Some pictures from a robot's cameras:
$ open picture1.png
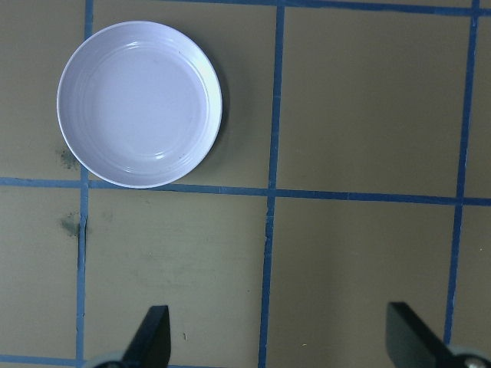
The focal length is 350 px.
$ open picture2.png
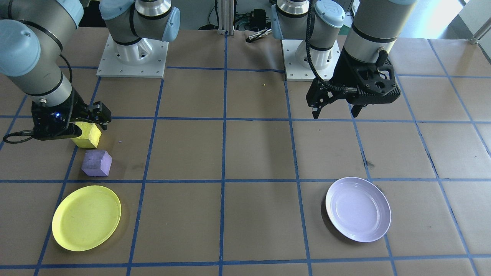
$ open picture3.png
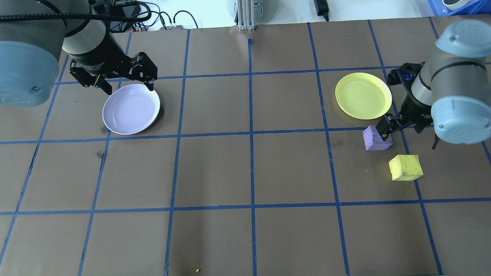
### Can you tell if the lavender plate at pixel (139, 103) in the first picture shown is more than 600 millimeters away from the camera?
no

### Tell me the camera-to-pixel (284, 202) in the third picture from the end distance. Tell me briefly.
Pixel (284, 202) in the third picture from the end sits 454 millimeters from the camera.

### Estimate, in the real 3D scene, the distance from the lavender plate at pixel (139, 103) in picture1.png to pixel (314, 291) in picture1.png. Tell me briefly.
Straight-line distance, the lavender plate at pixel (139, 103) in picture1.png to pixel (314, 291) in picture1.png: 328 millimeters.

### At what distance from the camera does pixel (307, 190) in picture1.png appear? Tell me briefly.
The range from the camera to pixel (307, 190) in picture1.png is 453 millimeters.

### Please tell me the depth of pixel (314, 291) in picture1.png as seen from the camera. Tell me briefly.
In camera coordinates, pixel (314, 291) in picture1.png has a depth of 459 millimeters.

